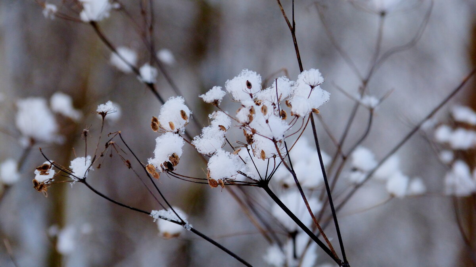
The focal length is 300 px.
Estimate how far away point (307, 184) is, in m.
0.146
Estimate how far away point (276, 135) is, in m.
0.091
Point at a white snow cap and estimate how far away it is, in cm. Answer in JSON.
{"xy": [295, 209], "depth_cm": 16.5}
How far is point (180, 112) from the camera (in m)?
0.096
